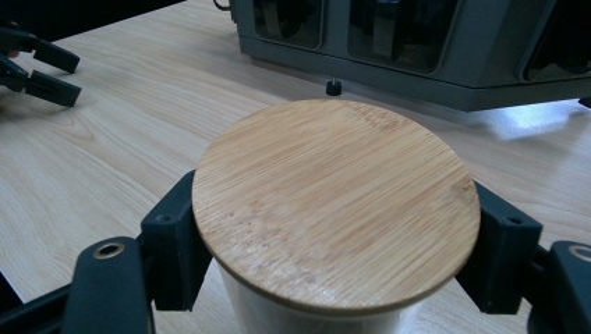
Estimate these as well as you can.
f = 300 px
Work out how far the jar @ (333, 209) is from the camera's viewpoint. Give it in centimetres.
6.9 cm
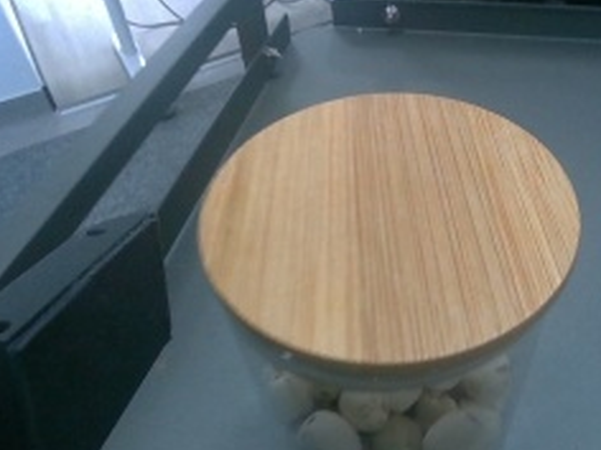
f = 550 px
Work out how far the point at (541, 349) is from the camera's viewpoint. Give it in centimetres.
16.6 cm
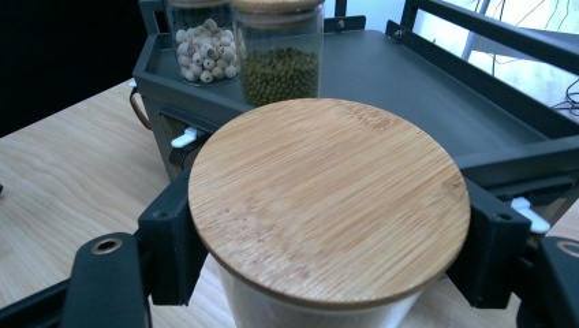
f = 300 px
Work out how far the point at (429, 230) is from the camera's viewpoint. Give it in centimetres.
6.5 cm
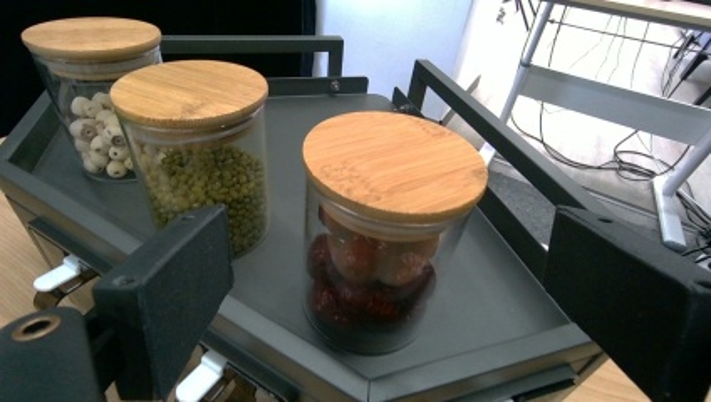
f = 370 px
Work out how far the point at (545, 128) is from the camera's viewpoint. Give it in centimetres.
193.6 cm
